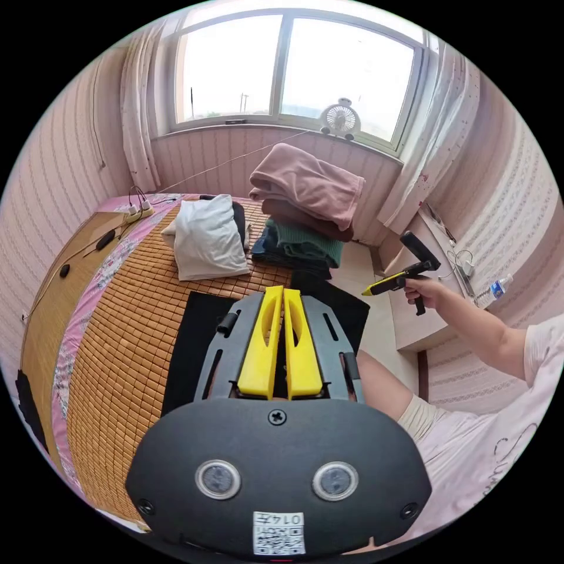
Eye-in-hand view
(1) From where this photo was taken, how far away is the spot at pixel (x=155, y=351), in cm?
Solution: 37.0 centimeters
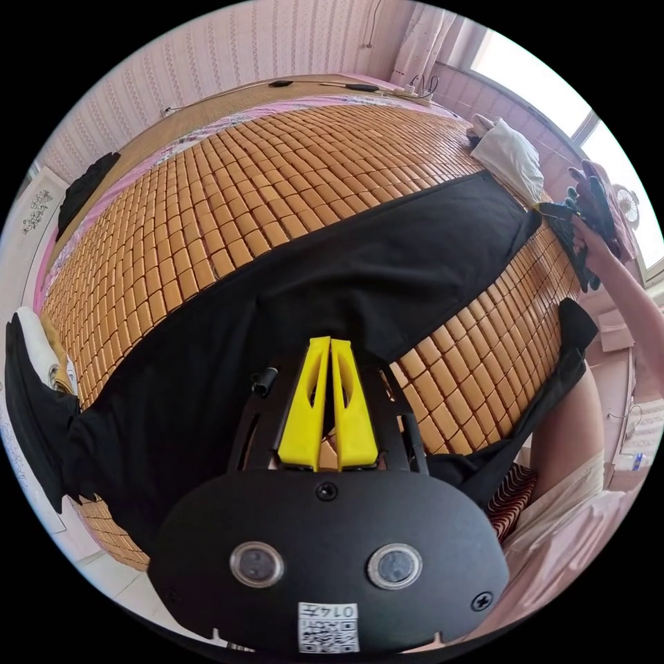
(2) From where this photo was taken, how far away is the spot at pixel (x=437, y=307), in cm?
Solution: 19.5 centimeters
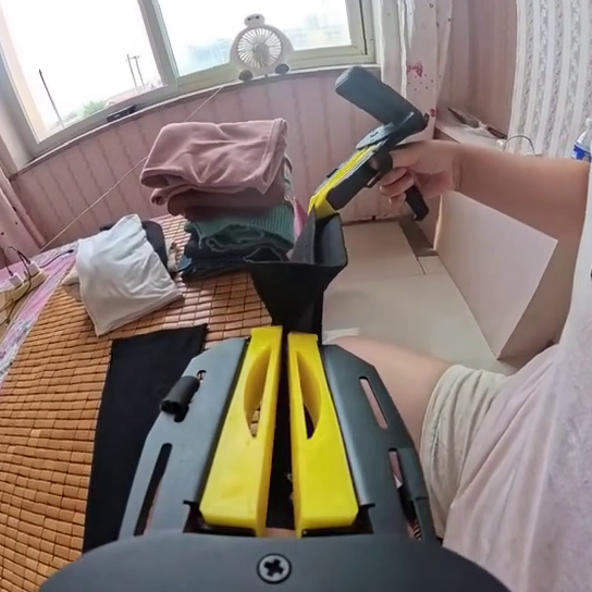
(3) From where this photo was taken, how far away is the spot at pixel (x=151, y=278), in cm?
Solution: 72.3 centimeters
